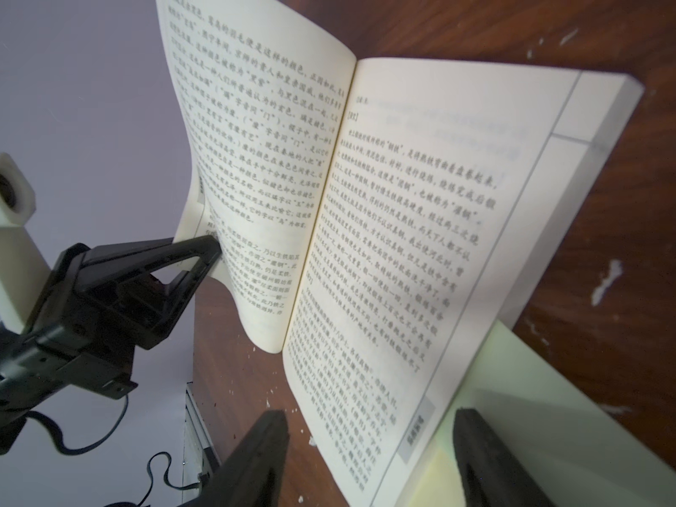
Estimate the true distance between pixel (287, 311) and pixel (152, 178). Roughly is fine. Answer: ~50 cm
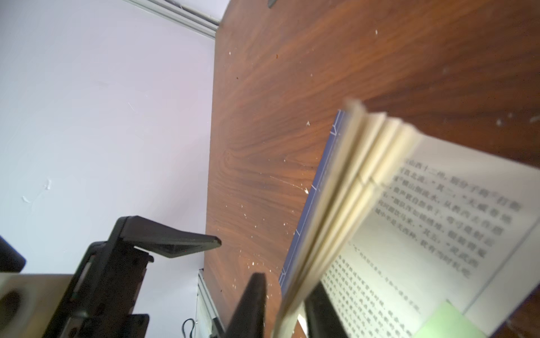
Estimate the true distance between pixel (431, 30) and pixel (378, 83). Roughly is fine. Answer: ~4 cm
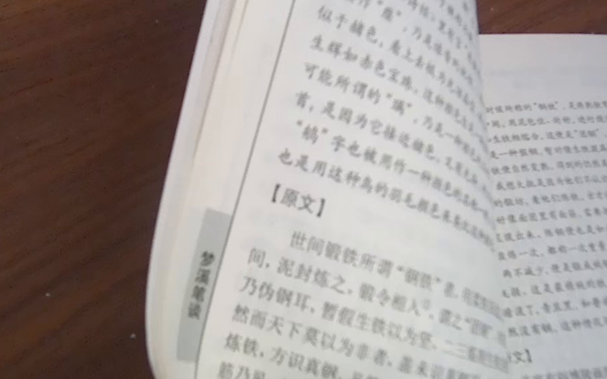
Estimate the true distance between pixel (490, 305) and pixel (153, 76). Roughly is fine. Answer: ~13 cm
